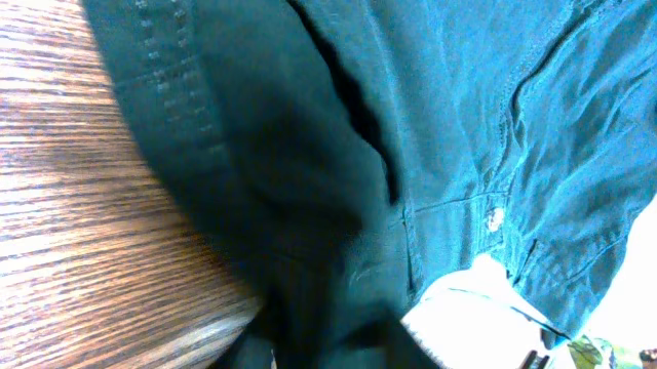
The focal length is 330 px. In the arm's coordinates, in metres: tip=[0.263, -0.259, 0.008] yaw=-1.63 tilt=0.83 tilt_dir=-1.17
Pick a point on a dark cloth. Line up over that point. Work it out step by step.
Dark cloth: at (354, 126)
Going straight down, the gripper lands at: (319, 299)
Error right in the picture ≈ 0.029 m
Error up in the picture ≈ 0.052 m
Picture right, in the arm's axes = (cos(yaw), sin(yaw)) = (cos(-1.63), sin(-1.63)) = (-0.059, -0.998)
Picture up, in the arm's axes = (-sin(yaw), cos(yaw)) = (0.998, -0.059)
Move = error right * picture right + error up * picture up = 0.029 * (-0.059, -0.998) + 0.052 * (0.998, -0.059) = (0.050, -0.032) m
Target = tip + move = (0.263, -0.259) + (0.050, -0.032) = (0.313, -0.291) m
Length of the move = sqrt(0.050^2 + (-0.032)^2) = 0.059 m
Lined up already (within 0.02 m)? 0.059 >= 0.02, so no
